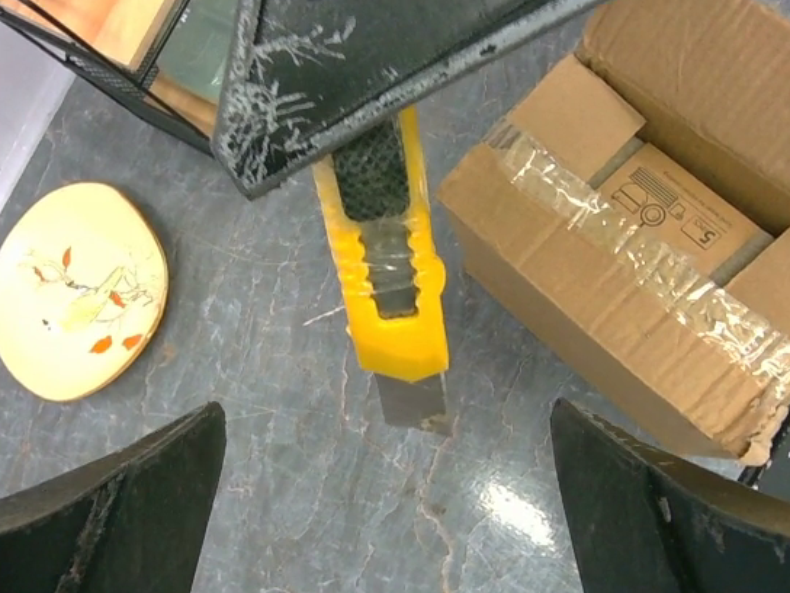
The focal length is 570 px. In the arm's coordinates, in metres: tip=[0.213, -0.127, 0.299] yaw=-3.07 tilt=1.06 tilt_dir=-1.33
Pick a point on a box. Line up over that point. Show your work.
Box: pixel (741, 98)
Going straight down, the gripper lands at: (392, 415)
Gap right in the image ≈ 0.130 m
Gap up in the image ≈ 0.150 m
Image right, in the arm's axes = (cos(yaw), sin(yaw)) = (cos(-3.07), sin(-3.07)) = (-0.997, -0.072)
Image up, in the arm's axes = (-sin(yaw), cos(yaw)) = (0.072, -0.997)
Move = gap right * image right + gap up * image up = 0.130 * (-0.997, -0.072) + 0.150 * (0.072, -0.997) = (-0.119, -0.159) m
Goal = tip + move = (0.213, -0.127) + (-0.119, -0.159) = (0.094, -0.286) m
Length of the move = sqrt((-0.119)^2 + (-0.159)^2) = 0.199 m
Already lined up (within 0.02 m)? 0.199 >= 0.02, so no
